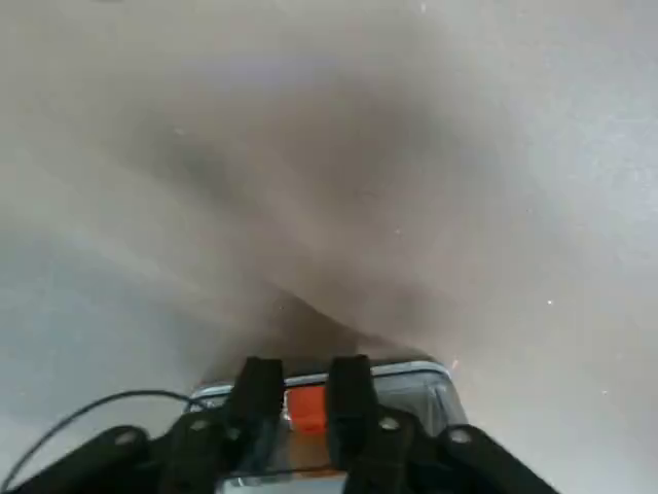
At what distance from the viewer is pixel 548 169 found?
0.445ft

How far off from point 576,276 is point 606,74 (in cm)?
7.9

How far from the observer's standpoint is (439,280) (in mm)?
161

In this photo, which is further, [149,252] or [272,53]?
[149,252]

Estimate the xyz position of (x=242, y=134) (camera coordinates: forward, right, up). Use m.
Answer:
(0.126, -0.028, 0.037)

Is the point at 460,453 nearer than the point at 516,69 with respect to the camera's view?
Yes

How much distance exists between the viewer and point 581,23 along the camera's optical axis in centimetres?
11.1

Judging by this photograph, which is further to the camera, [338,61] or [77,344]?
[77,344]

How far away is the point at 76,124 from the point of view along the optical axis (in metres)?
0.122

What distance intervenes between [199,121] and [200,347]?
0.332 feet

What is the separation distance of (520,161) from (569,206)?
1.13 inches

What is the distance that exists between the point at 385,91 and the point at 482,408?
0.565 ft

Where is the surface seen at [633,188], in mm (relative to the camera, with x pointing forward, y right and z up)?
(141, 108, 22)

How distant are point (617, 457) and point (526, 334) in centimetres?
14.0

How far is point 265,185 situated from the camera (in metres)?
0.136

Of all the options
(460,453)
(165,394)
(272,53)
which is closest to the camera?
(460,453)

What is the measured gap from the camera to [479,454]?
0.088 metres

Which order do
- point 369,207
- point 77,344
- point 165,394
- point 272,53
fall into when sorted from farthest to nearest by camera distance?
1. point 165,394
2. point 77,344
3. point 369,207
4. point 272,53

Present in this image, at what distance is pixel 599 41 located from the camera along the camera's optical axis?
11.4cm

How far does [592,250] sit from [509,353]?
6.1cm

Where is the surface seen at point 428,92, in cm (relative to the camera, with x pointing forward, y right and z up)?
(12.1, 2.9, 4.8)

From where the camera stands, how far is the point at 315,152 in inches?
5.12

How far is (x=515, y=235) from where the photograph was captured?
5.92 inches
